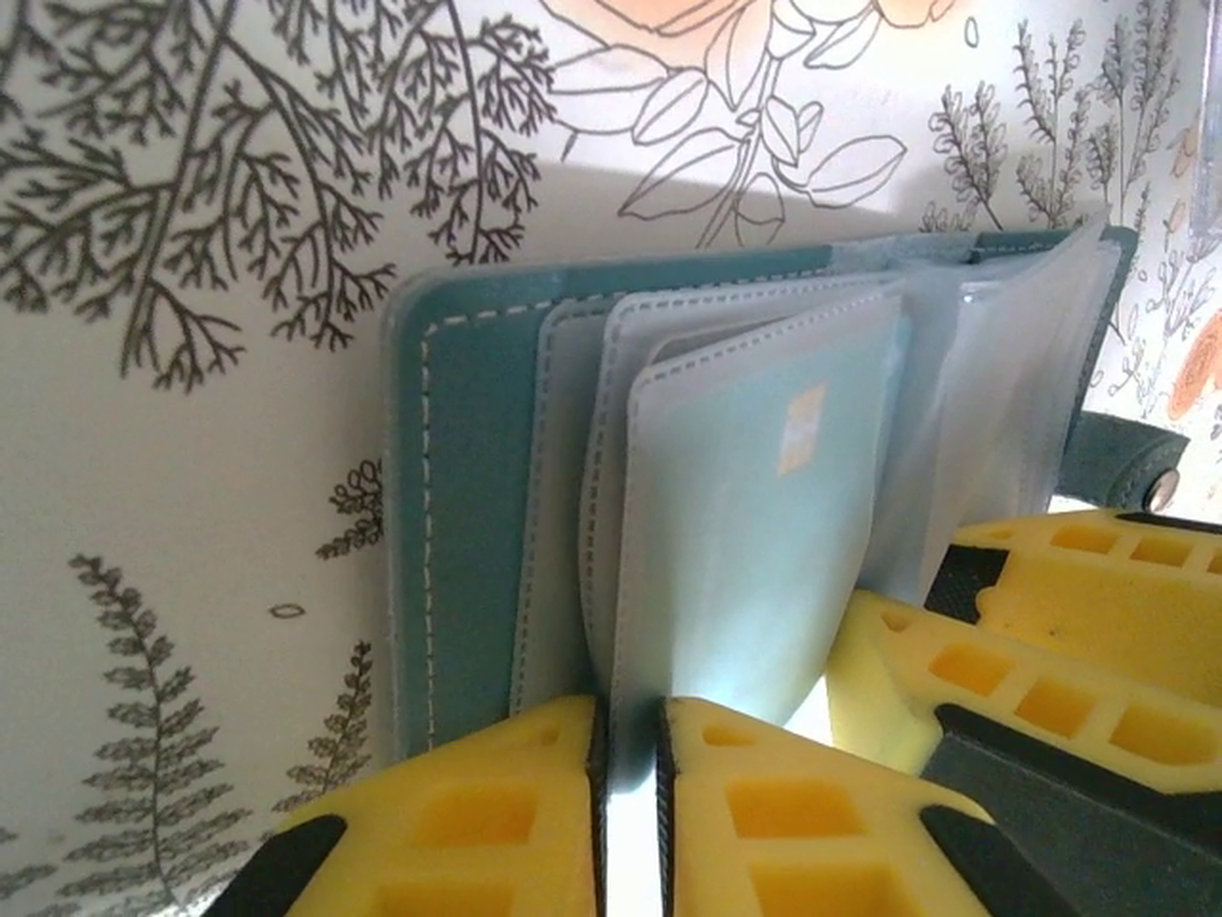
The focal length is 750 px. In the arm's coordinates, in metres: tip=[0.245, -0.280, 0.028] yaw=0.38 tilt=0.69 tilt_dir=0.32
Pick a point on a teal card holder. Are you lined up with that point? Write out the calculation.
Teal card holder: pixel (461, 342)
Spot straight below the gripper: (631, 732)
Gap right in the image ≈ -0.012 m
Gap up in the image ≈ 0.052 m
Image right, in the arm's axes = (cos(yaw), sin(yaw)) = (cos(0.38), sin(0.38)) = (0.929, 0.371)
Image up, in the arm's axes = (-sin(yaw), cos(yaw)) = (-0.371, 0.929)
Move = gap right * image right + gap up * image up = -0.012 * (0.929, 0.371) + 0.052 * (-0.371, 0.929) = (-0.030, 0.044) m
New position = tip + move = (0.245, -0.280) + (-0.030, 0.044) = (0.215, -0.236) m
Distance to move = sqrt((-0.030)^2 + 0.044^2) = 0.053 m
Lined up (within 0.02 m)? 0.053 >= 0.02, so no
